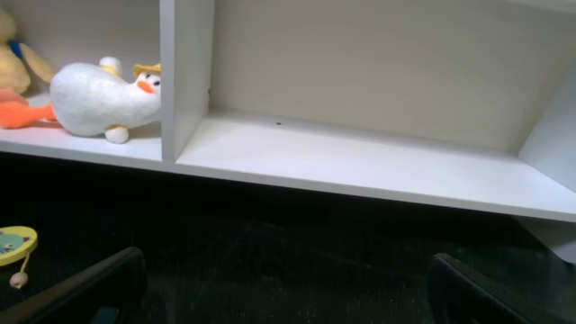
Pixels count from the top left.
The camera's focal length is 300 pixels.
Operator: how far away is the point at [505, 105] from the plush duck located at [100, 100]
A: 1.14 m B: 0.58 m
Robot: B
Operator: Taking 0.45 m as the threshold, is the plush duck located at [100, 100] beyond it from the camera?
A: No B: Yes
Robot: A
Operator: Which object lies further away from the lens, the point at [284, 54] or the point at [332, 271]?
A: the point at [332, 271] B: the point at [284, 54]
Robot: B
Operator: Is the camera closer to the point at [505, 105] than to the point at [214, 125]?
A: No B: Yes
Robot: A
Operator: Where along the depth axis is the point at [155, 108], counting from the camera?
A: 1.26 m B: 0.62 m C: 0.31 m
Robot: C
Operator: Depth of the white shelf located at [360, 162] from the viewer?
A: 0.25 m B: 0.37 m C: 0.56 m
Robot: B
